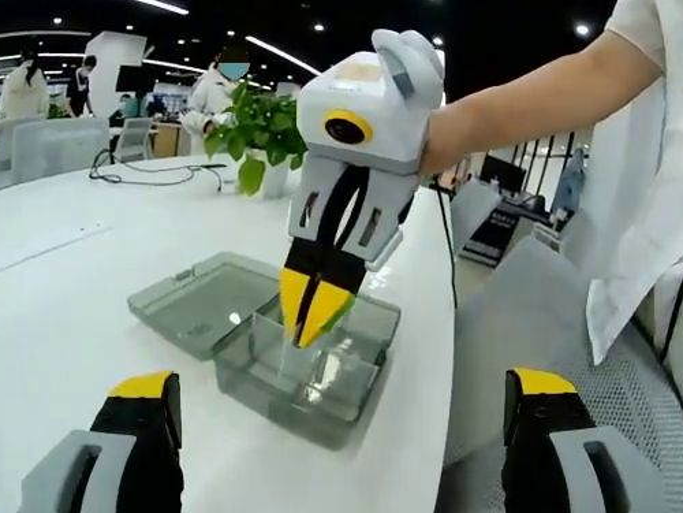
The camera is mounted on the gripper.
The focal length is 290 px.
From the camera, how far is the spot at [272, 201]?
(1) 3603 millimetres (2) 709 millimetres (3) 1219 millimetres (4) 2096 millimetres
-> (2) 709 millimetres
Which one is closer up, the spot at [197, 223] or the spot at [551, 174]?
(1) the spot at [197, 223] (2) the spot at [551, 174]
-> (1) the spot at [197, 223]
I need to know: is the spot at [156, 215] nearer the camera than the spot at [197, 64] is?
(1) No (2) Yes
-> (2) Yes
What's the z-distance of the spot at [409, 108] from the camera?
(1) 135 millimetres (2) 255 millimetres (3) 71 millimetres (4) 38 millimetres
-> (1) 135 millimetres
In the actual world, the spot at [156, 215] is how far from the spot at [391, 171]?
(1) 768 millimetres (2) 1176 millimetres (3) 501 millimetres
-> (3) 501 millimetres
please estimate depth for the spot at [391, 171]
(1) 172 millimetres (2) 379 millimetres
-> (1) 172 millimetres
